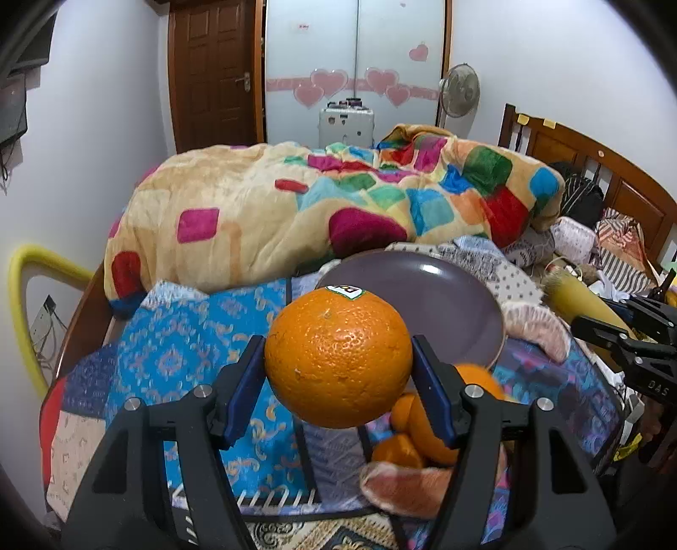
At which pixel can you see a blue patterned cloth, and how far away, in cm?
[178, 351], 21.5 cm

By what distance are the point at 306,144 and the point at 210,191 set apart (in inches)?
60.36

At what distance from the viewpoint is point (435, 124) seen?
1888mm

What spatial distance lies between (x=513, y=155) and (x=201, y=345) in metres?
0.805

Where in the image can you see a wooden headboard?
(593,165)

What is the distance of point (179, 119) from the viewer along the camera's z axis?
1.834 metres

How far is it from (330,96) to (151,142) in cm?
158.9

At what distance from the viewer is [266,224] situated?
1.550 ft

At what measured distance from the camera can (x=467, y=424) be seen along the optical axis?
2.43 inches

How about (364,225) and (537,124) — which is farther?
(537,124)

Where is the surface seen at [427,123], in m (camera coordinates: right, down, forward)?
(0.761, -1.280, 1.881)

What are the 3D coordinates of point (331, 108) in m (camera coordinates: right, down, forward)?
(-0.051, -1.076, 1.469)

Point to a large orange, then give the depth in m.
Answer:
(339,359), 0.087 m

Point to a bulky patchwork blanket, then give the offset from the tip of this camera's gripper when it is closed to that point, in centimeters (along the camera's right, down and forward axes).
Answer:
(339,203), offset (0.0, -16.0, 33.0)

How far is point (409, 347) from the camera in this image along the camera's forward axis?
10.3 centimetres

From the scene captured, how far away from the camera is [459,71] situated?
3.939 ft

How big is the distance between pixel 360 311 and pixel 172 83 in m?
2.814

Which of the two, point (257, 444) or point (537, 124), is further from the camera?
point (537, 124)

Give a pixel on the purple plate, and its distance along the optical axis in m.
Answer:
(444, 304), 0.264 m

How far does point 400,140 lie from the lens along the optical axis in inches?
40.21

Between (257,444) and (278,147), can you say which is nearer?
(257,444)

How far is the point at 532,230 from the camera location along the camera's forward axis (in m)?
0.627
